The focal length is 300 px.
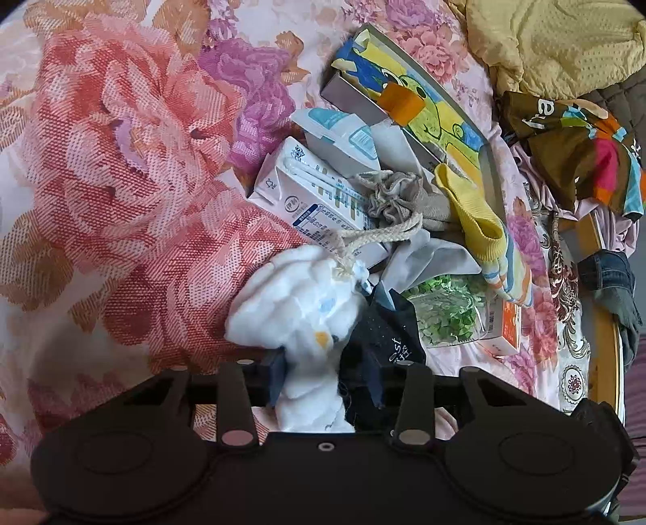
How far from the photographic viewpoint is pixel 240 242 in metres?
0.168

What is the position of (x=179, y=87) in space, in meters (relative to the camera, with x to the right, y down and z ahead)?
(-0.083, -0.107, 0.130)

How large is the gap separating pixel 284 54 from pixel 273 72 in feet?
0.102

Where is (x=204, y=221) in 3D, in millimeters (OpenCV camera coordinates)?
(-66, -30, 152)

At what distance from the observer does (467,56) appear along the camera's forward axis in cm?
49.4

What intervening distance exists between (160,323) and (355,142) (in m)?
0.171

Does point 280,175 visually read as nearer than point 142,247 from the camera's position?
No

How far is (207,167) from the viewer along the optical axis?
0.148 m

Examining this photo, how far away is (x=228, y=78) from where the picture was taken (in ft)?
0.519

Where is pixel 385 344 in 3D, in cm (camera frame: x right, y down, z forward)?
(3.5, 3.9, 17.5)

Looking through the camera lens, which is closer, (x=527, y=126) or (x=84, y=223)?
(x=84, y=223)

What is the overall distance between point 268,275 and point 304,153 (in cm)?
10.1

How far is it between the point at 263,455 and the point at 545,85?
0.895 metres

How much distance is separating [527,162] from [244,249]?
2.236 ft

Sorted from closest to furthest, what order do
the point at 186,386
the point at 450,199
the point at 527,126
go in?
the point at 186,386 → the point at 450,199 → the point at 527,126

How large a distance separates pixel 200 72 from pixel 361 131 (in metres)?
0.123

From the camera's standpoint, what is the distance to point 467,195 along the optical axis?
0.246 metres

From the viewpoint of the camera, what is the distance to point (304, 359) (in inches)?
5.55

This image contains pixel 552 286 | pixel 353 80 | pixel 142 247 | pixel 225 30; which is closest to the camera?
pixel 142 247

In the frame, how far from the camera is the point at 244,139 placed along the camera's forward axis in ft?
0.672

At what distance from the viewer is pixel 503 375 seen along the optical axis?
13.57 inches

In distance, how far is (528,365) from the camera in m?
0.401

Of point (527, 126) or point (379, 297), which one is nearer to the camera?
point (379, 297)
